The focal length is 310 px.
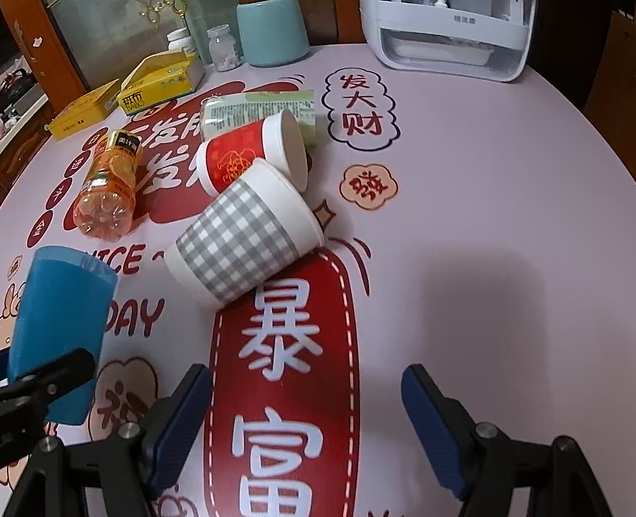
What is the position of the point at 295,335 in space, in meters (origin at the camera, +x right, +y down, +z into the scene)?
(-0.014, 0.048, 0.189)

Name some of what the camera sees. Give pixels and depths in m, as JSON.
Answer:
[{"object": "blue cup", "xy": [60, 332], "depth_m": 0.118}, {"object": "desk", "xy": [506, 252], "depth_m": 0.208}]

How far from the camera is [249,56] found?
0.426 metres

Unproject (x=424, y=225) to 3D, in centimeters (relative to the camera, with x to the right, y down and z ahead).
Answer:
(8.2, -2.6, 22.7)

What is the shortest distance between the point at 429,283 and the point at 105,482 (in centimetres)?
20.4

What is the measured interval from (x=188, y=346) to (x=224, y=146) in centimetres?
15.0

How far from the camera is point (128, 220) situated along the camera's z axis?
243mm

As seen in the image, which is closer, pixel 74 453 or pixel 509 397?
pixel 74 453

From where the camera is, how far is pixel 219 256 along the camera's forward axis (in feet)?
0.540

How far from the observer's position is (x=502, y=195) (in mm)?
239

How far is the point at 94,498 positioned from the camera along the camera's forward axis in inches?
4.93

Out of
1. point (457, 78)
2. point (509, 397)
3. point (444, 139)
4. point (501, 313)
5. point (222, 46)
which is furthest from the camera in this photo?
point (222, 46)

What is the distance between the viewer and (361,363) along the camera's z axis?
0.575 feet

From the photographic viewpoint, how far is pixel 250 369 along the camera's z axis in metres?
0.179

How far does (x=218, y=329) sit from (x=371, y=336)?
0.332ft

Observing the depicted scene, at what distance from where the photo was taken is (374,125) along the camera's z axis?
304 mm

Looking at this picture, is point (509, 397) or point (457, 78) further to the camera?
point (457, 78)

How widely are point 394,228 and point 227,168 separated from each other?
0.441ft
